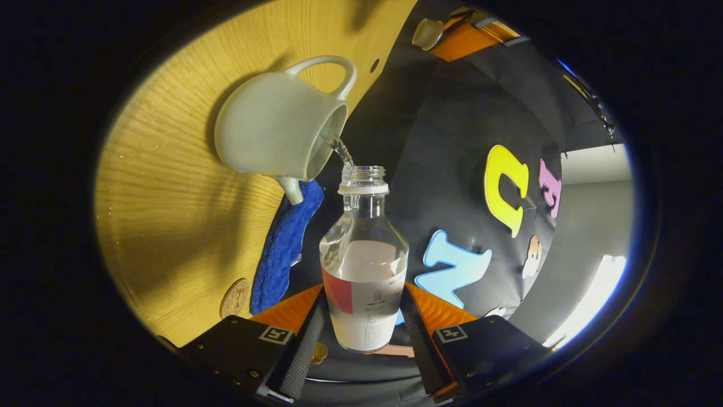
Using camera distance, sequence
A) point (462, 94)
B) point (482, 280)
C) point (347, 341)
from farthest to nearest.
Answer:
point (482, 280) > point (462, 94) > point (347, 341)

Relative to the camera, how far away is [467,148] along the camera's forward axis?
0.47 m

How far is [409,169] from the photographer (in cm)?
44.9

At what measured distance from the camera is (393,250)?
96 millimetres

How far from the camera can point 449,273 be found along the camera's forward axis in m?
0.46

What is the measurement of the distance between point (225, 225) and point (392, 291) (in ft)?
0.39

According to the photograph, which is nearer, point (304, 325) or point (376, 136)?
point (304, 325)

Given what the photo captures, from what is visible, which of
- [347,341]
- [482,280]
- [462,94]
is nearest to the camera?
[347,341]

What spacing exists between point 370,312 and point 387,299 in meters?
0.01

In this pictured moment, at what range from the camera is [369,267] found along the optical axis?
0.09 meters

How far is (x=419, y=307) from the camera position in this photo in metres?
0.09

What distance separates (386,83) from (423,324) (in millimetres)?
624

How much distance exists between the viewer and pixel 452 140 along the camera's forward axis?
18.33 inches

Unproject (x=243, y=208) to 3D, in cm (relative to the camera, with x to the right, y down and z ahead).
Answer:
(-8.8, 0.0, 11.1)

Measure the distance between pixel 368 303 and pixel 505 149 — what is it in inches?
27.98

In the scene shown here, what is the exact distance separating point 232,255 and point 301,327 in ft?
0.29

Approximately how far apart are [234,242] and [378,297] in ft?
0.37

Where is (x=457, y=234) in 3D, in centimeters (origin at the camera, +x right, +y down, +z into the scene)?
(27.5, 8.8, 46.2)

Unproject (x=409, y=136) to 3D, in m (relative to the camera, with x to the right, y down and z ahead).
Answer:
(0.134, -0.227, 0.454)

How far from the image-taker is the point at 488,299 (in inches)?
19.53

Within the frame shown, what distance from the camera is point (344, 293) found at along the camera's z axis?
0.301ft

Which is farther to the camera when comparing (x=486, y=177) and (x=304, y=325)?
(x=486, y=177)
